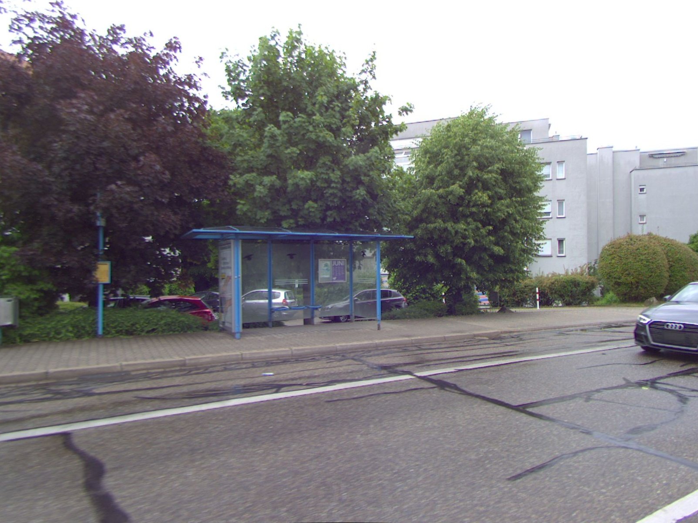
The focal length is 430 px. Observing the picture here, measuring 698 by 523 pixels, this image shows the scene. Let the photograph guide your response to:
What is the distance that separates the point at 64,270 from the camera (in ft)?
32.0

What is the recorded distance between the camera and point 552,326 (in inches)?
480

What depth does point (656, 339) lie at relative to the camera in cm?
840

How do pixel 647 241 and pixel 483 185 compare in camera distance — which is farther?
pixel 647 241

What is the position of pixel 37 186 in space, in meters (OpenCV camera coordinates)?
(-6.31, -1.46, 8.65)

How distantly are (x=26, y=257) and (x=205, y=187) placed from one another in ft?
13.0

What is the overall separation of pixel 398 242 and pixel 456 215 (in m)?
2.22

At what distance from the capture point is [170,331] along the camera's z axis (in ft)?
33.3

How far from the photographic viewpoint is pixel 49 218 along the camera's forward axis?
9137 millimetres

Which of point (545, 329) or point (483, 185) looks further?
point (483, 185)

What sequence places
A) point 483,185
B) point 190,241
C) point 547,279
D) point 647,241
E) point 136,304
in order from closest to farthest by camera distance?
point 136,304
point 190,241
point 483,185
point 647,241
point 547,279

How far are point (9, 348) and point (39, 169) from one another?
333 cm

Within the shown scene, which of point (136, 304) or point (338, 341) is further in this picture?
point (136, 304)

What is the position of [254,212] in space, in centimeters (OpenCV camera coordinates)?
(-237, -120, 1077)

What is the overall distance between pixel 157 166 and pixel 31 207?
122 inches

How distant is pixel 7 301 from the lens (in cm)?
814

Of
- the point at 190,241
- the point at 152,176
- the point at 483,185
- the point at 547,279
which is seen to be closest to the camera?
the point at 152,176

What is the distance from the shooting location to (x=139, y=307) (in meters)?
10.4

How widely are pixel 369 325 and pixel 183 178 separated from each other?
5.80m

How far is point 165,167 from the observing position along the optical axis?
1030cm

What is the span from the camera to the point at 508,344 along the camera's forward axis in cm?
885

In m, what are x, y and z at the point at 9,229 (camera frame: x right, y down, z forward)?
(-7.60, -0.70, 9.56)

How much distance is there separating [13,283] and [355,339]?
7.08 m
